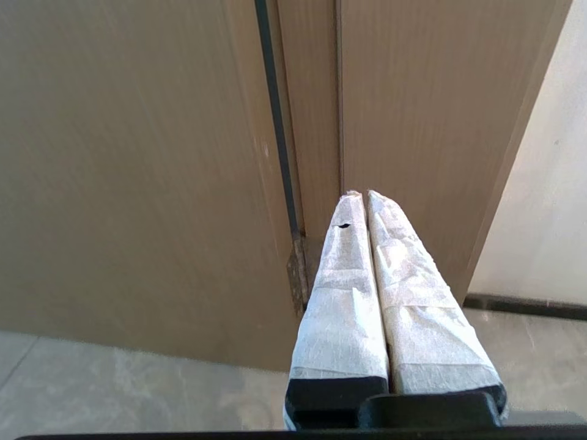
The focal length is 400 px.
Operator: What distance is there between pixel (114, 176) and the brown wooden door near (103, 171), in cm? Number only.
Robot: 1.2
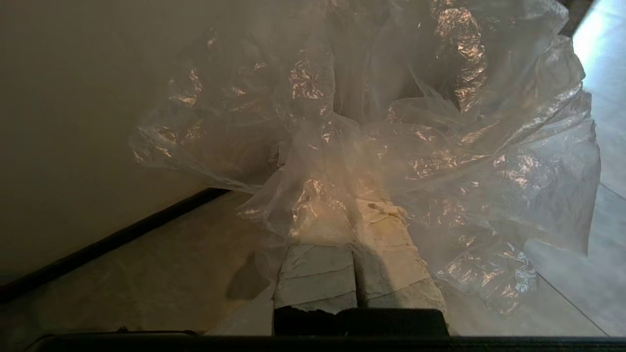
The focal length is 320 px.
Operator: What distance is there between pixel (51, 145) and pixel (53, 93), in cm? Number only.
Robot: 12.2
